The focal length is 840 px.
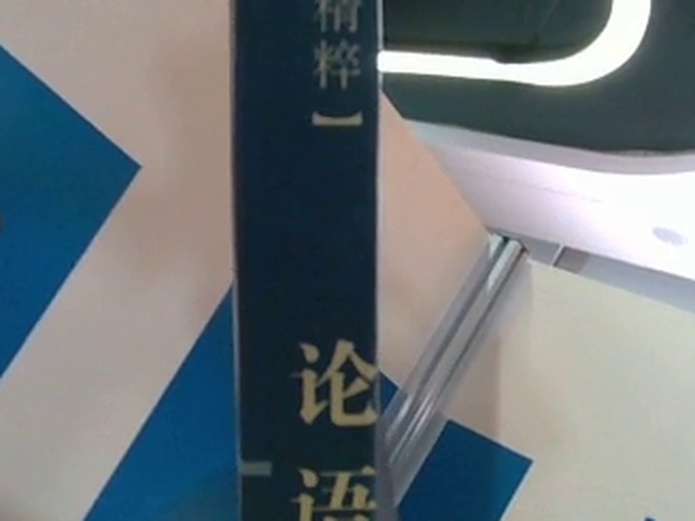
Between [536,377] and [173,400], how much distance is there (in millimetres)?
359

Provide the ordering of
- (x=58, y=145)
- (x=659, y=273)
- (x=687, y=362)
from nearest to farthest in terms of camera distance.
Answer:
(x=58, y=145)
(x=687, y=362)
(x=659, y=273)

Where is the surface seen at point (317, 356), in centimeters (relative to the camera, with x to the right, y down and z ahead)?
(-0.2, 0.6, 5.3)

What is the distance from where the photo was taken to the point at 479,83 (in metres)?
3.065

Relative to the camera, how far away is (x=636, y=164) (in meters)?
2.678

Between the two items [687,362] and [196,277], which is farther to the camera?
[687,362]

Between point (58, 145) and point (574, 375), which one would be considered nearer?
point (58, 145)

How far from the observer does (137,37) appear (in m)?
0.548

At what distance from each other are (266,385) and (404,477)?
794mm

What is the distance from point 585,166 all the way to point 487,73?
49.8 centimetres

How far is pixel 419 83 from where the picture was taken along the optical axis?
10.566ft

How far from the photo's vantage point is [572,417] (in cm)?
77.1

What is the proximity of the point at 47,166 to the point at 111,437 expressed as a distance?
8.20 inches

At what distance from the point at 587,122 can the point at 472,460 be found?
85.11 inches

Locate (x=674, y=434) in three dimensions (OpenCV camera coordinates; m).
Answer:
(0.278, 0.149, 0.718)

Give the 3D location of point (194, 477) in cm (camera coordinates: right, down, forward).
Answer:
(-12.6, 17.9, 67.5)

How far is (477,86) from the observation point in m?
3.068

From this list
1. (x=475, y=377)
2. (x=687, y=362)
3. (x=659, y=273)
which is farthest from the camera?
(x=659, y=273)

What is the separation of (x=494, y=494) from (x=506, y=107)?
7.716 feet

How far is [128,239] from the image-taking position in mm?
579

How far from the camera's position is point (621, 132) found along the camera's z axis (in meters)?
2.679

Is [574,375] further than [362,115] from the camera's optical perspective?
Yes

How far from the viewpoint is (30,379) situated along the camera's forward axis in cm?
55.0
